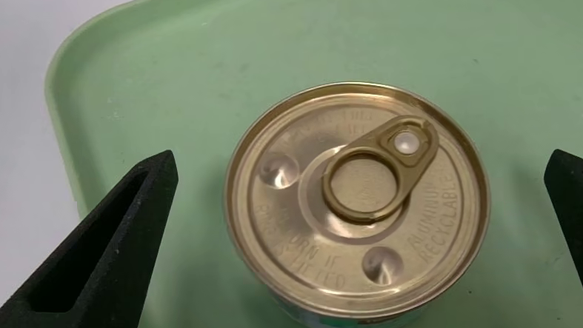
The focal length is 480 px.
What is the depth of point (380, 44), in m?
0.190
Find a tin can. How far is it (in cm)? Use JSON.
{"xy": [358, 184], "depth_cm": 12.3}
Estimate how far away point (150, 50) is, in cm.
19.4
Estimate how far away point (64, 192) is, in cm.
16.8
